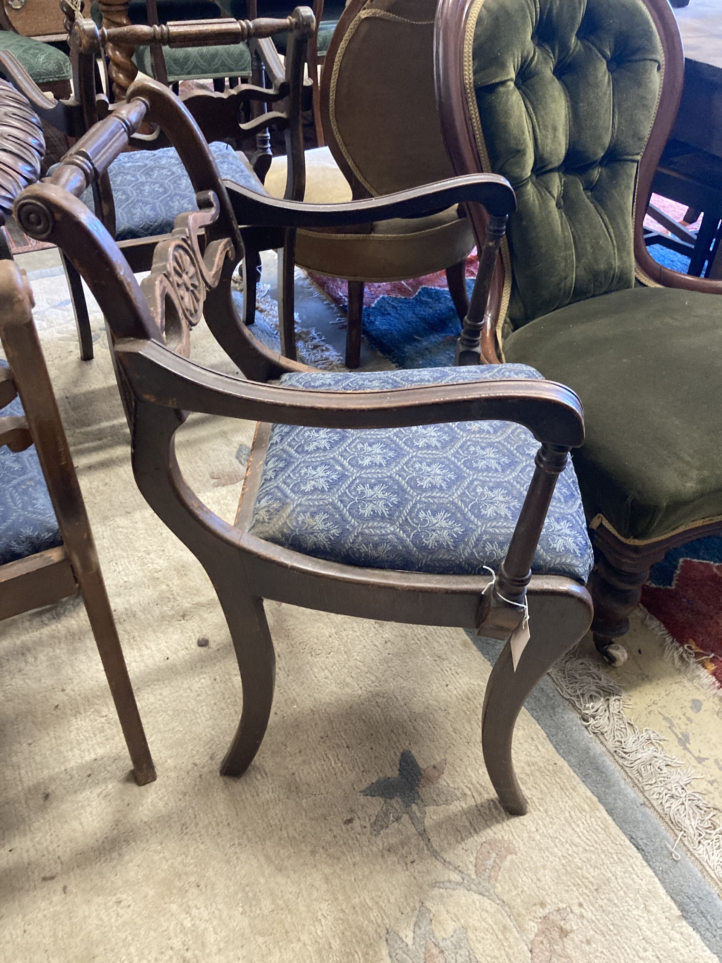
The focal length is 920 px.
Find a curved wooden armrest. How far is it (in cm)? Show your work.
Location: (353, 408)
Edge pixels: (130, 381), (581, 416)
Span in the image = sqrt((581 - 130)**2 + (416 - 381)**2) = 452 px
Actual span ~ 40.7 cm
Distance = focal length * actual span / span in the image = 920 * 40.7 / 452 = 82.8 cm
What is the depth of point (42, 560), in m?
0.97
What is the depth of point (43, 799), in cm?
117.6
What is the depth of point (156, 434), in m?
0.88
